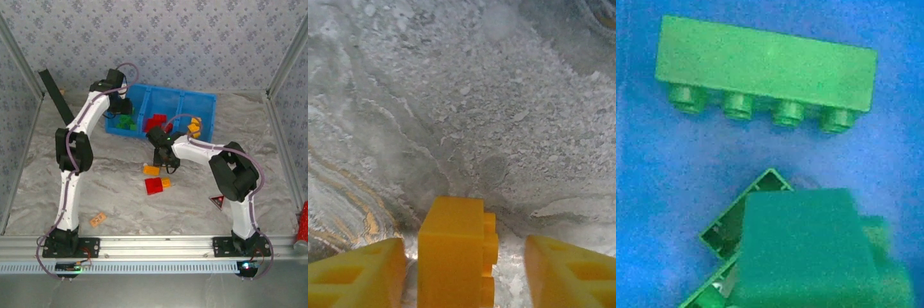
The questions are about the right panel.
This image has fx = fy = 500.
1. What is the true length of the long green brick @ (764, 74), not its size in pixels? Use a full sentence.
The physical length of the long green brick @ (764, 74) comes to roughly 6.3 cm.
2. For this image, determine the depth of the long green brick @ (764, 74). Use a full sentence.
The long green brick @ (764, 74) appears at a camera distance of 14.6 cm.
